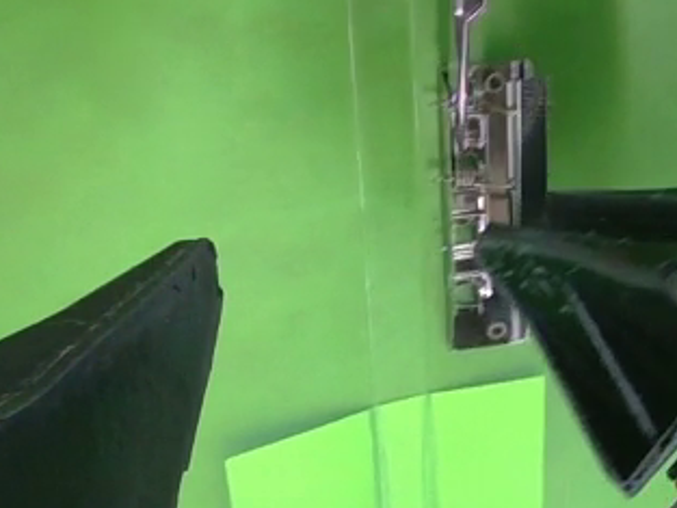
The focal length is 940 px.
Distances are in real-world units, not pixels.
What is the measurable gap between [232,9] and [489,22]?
0.074 metres

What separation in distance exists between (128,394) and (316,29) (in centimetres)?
16.4

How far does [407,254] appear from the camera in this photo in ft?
0.982

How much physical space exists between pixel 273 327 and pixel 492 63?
0.349ft

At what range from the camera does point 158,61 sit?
0.254 metres

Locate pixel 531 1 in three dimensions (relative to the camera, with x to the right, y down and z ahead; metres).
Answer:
(0.057, -0.075, 0.269)

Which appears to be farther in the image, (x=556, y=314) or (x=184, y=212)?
(x=184, y=212)

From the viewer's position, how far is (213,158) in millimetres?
270

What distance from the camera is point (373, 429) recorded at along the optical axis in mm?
328

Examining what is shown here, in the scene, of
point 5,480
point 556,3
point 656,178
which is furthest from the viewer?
point 656,178

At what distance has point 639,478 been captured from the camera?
0.228 m

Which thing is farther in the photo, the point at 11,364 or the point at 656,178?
the point at 656,178

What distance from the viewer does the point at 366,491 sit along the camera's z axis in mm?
340

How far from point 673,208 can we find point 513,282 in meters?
0.048

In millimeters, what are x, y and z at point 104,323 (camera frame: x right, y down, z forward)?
(-26, 8, 112)

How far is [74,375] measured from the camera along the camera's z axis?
10.0cm

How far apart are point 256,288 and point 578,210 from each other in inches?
3.94

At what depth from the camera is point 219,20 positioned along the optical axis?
252 mm

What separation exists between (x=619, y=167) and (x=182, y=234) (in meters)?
0.142

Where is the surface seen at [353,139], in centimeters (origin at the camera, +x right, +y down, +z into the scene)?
(0.5, -3.4, 27.7)

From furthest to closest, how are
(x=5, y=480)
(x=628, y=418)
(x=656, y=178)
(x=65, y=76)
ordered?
(x=656, y=178), (x=65, y=76), (x=628, y=418), (x=5, y=480)

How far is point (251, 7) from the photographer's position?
252 mm

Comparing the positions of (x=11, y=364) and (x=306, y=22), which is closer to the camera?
(x=11, y=364)
